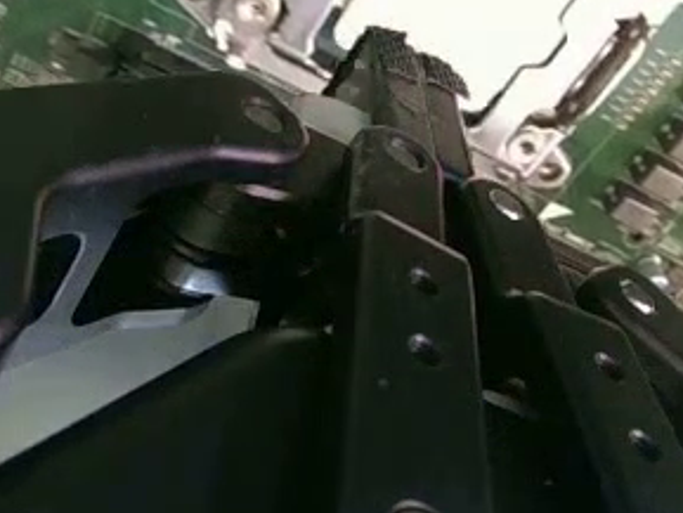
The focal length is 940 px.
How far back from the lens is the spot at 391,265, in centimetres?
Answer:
9.2 centimetres.
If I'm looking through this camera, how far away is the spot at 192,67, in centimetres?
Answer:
20.5 centimetres.
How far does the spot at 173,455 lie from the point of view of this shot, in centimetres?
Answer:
7.1 centimetres.
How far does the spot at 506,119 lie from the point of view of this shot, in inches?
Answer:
8.1 inches.
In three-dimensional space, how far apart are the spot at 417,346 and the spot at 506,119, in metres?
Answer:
0.131 metres.
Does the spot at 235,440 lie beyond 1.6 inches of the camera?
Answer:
Yes.
